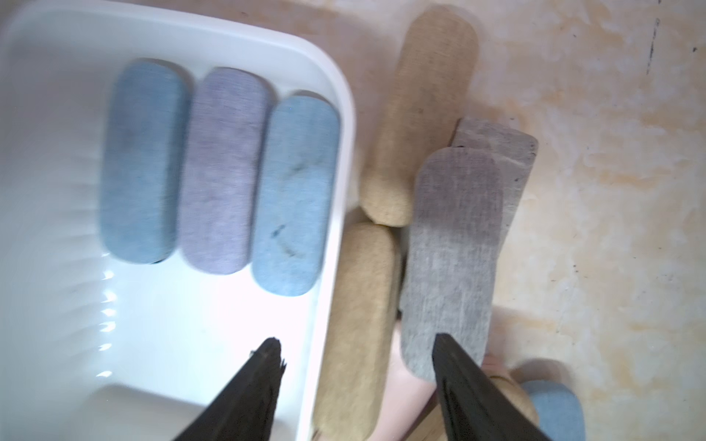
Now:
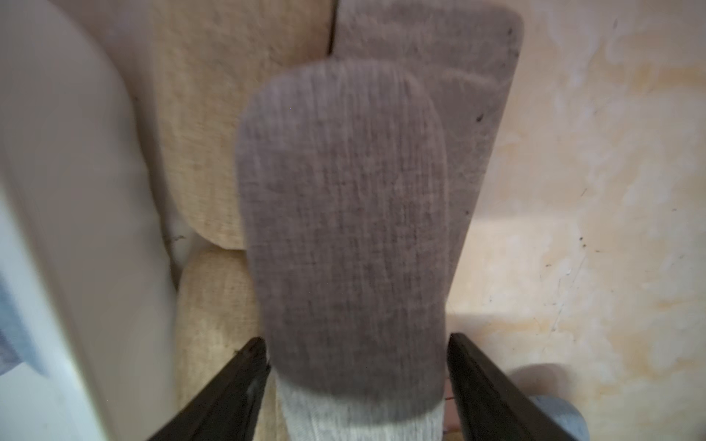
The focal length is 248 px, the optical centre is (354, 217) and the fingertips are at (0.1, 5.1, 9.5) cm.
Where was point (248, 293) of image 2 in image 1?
[389, 245]
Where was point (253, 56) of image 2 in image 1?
[423, 139]
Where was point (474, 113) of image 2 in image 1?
[514, 177]
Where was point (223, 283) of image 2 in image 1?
[374, 239]
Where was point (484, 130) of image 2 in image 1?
[518, 185]
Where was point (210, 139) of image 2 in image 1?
[394, 168]
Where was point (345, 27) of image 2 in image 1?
[460, 133]
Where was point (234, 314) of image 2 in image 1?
[380, 255]
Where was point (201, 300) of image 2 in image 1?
[359, 247]
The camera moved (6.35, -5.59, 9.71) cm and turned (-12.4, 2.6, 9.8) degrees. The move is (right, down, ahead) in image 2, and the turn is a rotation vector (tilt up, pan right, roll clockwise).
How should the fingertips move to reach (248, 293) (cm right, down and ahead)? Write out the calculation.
Same point in image 1: (389, 245)
Lens distortion: small
Corrected for the turn = (389, 245) rotated by (12.4, -2.6, -9.8) degrees = (377, 186)
Shift in x = 377 - 248 = 129 px
Pixels from centre = 377 - 354 = 23 px
Depth = (focal length * move right - pixels from centre * move ahead) / shift = (248 * 6.35 - 23 * 9.71) / 129 = (1574.8 - 223.33) / 129 = 1351.47 / 129 = 10.5 cm
Right of the camera: about -4.5 cm
Down from the camera: about 3.0 cm
Offset = (right, down, depth) - fingertips = (-4.5, 3.0, 10.5) - (0.1, 5.1, 9.5) = (-4.6, -2.1, 1.0) cm
Between the fingers? no
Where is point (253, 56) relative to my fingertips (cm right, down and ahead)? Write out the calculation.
Same point in image 1: (423, 139)
Lens distortion: small
Corrected for the turn = (423, 139) rotated by (12.4, -2.6, -9.8) degrees = (397, 65)
Shift in x = 397 - 253 = 144 px
Pixels from centre = 397 - 354 = 43 px
Depth = (focal length * move right - pixels from centre * move ahead) / shift = (248 * 6.35 - 43 * 9.71) / 144 = (1574.8 - 417.53) / 144 = 1157.27 / 144 = 8.0 cm
Right of the camera: about -3.3 cm
Down from the camera: about -4.8 cm
Offset = (right, down, depth) - fingertips = (-3.3, -4.8, 8.0) - (0.1, 5.1, 9.5) = (-3.4, -9.9, -1.5) cm
Between the fingers? no
